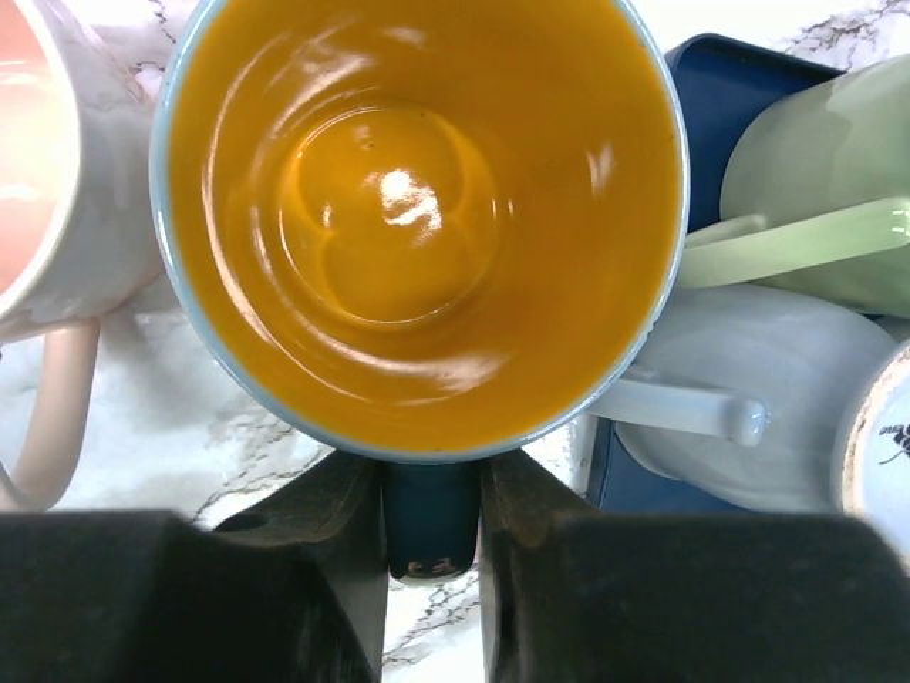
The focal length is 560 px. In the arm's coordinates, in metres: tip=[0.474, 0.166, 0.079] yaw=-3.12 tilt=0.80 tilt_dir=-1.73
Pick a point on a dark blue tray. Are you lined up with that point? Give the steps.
Dark blue tray: at (728, 78)
Where the gripper would land if lowered straight down: (436, 418)
Offset right in the image ≈ 0.123 m
Offset up in the image ≈ 0.114 m
Image right, in the arm's axes = (cos(yaw), sin(yaw)) = (cos(-3.12), sin(-3.12)) = (-1.000, -0.022)
Image up, in the arm's axes = (-sin(yaw), cos(yaw)) = (0.022, -1.000)
Move = offset right × image right + offset up × image up = 0.123 × (-1.000, -0.022) + 0.114 × (0.022, -1.000) = (-0.120, -0.117) m
Target = tip + move = (0.474, 0.166) + (-0.120, -0.117) = (0.354, 0.049) m
Length of the move = √((-0.120)² + (-0.117)²) = 0.168 m
Lined up (within 0.02 m)? 0.168 ≥ 0.02, so no
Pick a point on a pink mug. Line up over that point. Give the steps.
Pink mug: at (77, 234)
Where the gripper would land if lowered straight down: (436, 418)
Offset right in the image ≈ -0.072 m
Offset up in the image ≈ 0.046 m
Image right, in the arm's axes = (cos(yaw), sin(yaw)) = (cos(-3.12), sin(-3.12)) = (-1.000, -0.022)
Image up, in the arm's axes = (-sin(yaw), cos(yaw)) = (0.022, -1.000)
Move = offset right × image right + offset up × image up = -0.072 × (-1.000, -0.022) + 0.046 × (0.022, -1.000) = (0.073, -0.044) m
Target = tip + move = (0.474, 0.166) + (0.073, -0.044) = (0.547, 0.122) m
Length of the move = √(0.073² + (-0.044)²) = 0.085 m
Lined up to begin with (within 0.02 m)? 0.085 ≥ 0.02, so no
